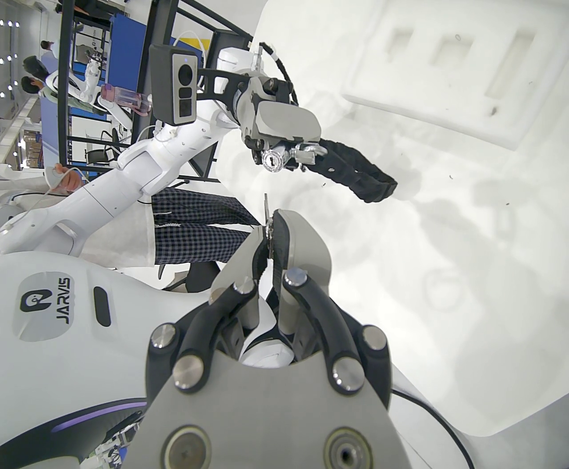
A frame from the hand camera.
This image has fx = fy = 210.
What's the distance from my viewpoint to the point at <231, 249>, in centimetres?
Estimated at 105.9 centimetres.
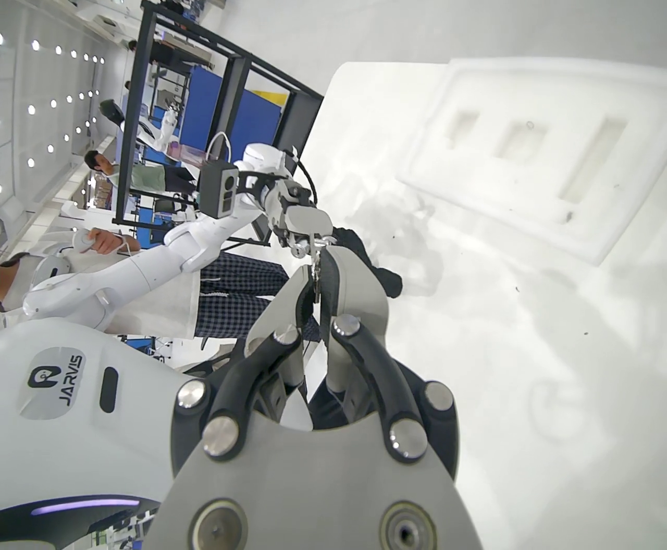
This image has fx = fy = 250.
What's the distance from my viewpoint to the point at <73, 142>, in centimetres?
Estimated at 467.5 centimetres.
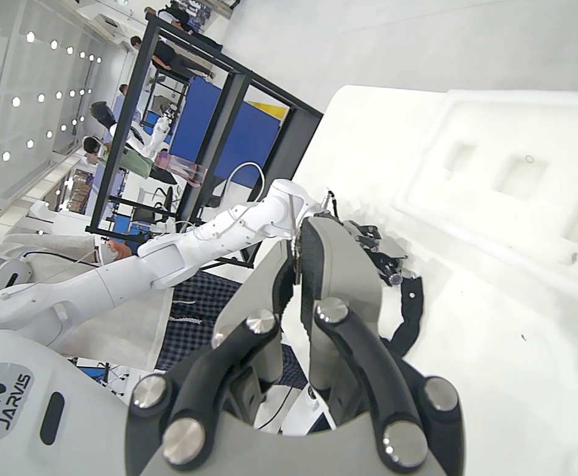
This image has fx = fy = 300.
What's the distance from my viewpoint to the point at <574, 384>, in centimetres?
Estimated at 25.9 centimetres.
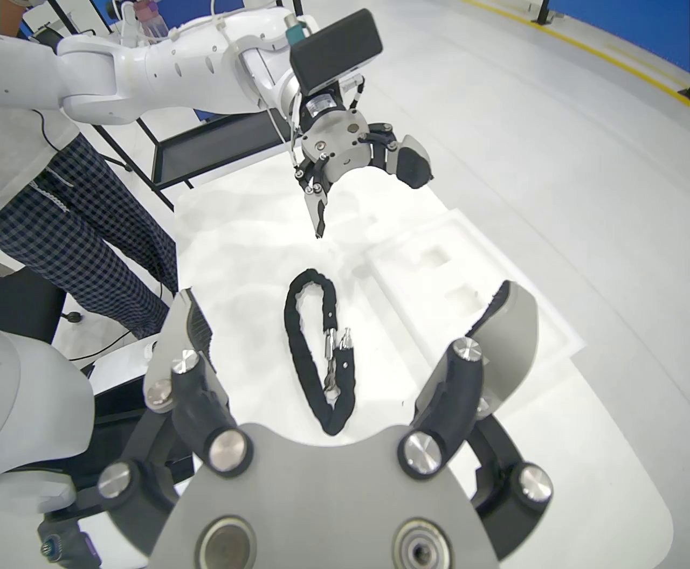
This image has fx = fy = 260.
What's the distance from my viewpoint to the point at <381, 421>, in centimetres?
Estimated at 38.2 centimetres.
